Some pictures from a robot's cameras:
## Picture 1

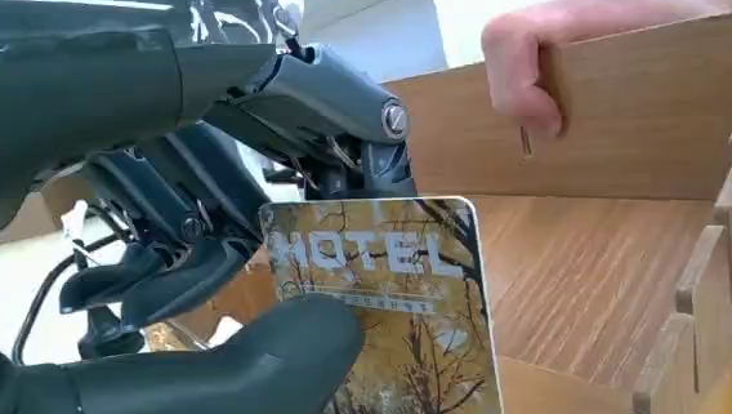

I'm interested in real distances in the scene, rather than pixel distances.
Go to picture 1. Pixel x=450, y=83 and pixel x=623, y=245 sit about 11.0 cm from each other.
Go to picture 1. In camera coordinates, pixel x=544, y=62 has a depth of 22.2 cm.
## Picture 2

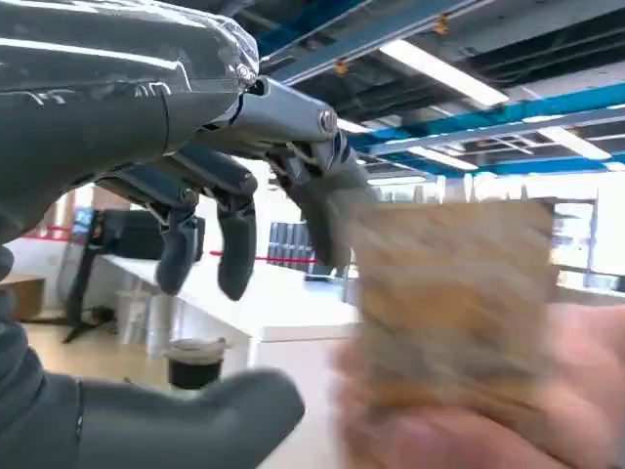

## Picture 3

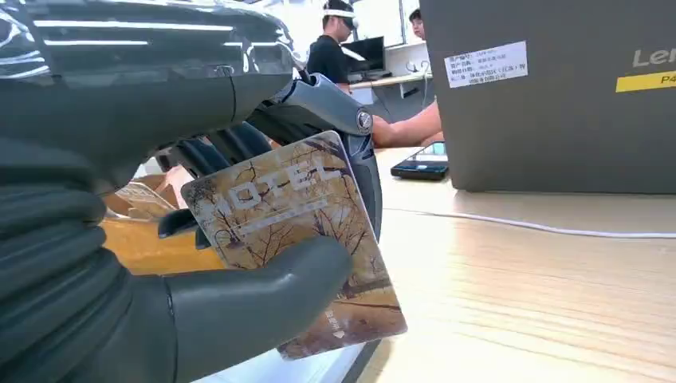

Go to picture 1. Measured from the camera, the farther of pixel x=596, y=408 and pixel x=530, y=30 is pixel x=530, y=30.
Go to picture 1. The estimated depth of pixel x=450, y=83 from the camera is 26.1 cm.
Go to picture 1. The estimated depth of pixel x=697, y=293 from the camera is 11.3 cm.
